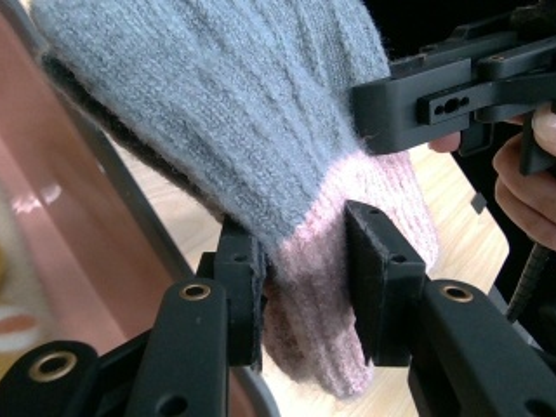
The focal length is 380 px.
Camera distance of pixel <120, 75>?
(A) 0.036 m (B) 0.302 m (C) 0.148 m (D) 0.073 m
(D) 0.073 m
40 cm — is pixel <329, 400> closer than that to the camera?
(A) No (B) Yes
(B) Yes
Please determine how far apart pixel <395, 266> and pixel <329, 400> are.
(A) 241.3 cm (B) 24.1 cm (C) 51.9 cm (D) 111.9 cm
(B) 24.1 cm
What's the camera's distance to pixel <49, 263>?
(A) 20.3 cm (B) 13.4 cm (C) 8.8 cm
(A) 20.3 cm
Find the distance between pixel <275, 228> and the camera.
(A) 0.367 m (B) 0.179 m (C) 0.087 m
(C) 0.087 m
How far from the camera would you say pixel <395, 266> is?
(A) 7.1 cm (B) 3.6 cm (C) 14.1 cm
(A) 7.1 cm
